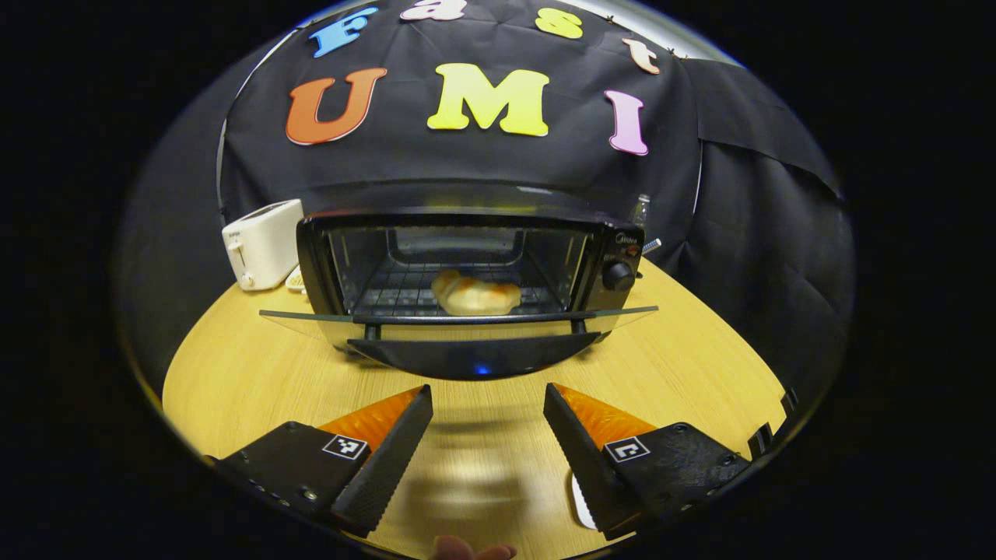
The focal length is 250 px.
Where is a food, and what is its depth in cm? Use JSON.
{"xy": [468, 296], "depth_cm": 23.5}
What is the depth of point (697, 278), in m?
0.730
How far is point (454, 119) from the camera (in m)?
0.488
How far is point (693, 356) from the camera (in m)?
0.279
